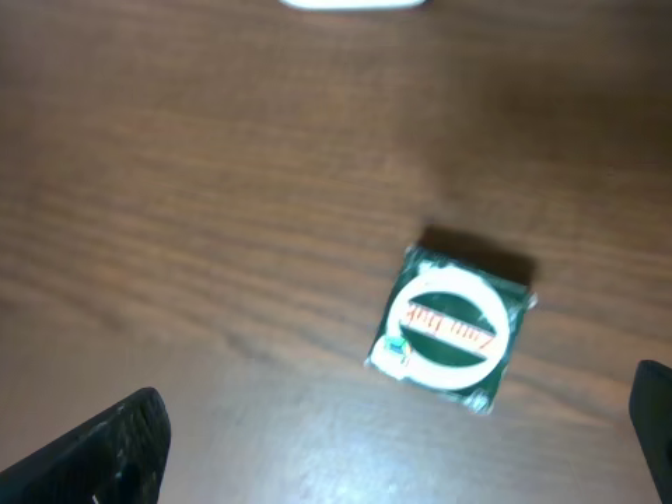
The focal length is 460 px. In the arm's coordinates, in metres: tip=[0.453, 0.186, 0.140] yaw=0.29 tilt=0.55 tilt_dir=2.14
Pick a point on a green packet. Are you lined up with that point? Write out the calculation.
Green packet: pixel (455, 308)
Going straight down, the gripper lands at: (427, 350)
Error right in the picture ≈ 0.013 m
Error up in the picture ≈ 0.020 m
Picture right, in the arm's axes = (cos(yaw), sin(yaw)) = (cos(0.29), sin(0.29)) = (0.958, 0.286)
Picture up, in the arm's axes = (-sin(yaw), cos(yaw)) = (-0.286, 0.958)
Move = error right * picture right + error up * picture up = 0.013 * (0.958, 0.286) + 0.020 * (-0.286, 0.958) = (0.007, 0.023) m
Target = tip + move = (0.453, 0.186) + (0.007, 0.023) = (0.460, 0.209) m
Distance to move = sqrt(0.007^2 + 0.023^2) = 0.024 m
Lined up (within 0.02 m)? 0.024 >= 0.02, so no
